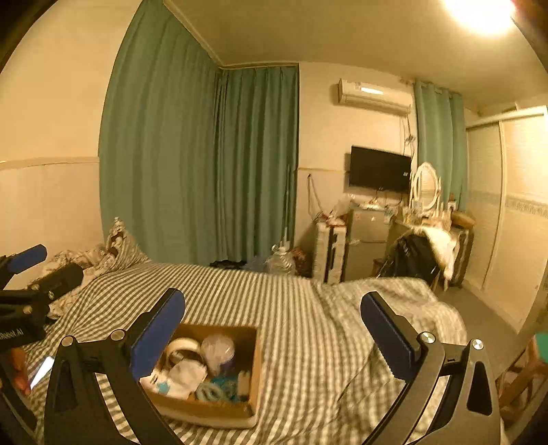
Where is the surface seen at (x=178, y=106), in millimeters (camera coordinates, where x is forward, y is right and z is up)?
(1381, -775, 1003)

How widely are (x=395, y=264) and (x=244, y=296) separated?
1.073 meters

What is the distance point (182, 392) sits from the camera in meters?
0.272

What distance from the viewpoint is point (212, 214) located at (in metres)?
2.375

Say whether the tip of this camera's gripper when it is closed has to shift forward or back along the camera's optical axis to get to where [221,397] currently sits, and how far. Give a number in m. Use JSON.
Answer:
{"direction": "forward", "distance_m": 0.152}

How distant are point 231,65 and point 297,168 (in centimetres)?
160.6

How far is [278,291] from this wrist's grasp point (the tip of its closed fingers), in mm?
587

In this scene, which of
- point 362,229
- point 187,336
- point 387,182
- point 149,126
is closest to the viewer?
point 187,336

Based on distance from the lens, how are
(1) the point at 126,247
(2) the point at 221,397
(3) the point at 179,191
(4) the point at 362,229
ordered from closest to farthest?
1. (2) the point at 221,397
2. (1) the point at 126,247
3. (3) the point at 179,191
4. (4) the point at 362,229

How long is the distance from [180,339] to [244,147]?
7.394 feet

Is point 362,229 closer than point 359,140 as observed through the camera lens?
Yes

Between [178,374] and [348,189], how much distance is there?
2.236m

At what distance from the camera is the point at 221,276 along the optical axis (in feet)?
2.531

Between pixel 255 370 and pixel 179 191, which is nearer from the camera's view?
pixel 255 370

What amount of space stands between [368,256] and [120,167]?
6.934ft

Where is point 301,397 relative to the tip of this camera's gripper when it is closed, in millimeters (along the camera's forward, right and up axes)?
(191, 54, -297)

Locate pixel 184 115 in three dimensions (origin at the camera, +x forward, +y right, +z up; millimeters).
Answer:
(1489, -762, 970)

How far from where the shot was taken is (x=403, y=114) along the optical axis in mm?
1866

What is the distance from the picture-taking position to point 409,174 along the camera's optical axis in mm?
1978

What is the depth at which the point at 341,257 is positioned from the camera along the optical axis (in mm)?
1903

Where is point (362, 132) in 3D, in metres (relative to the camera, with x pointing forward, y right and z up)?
(2.025, 0.986, 1.084)

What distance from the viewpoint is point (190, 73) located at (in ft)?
4.657

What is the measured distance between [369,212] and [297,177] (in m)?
0.861

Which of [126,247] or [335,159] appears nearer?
[126,247]

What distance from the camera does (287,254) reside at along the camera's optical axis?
186.0cm

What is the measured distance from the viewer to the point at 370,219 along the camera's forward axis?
184.8 cm

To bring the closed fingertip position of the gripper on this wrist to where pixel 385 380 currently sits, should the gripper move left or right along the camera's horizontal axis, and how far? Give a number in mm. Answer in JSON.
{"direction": "right", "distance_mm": 208}
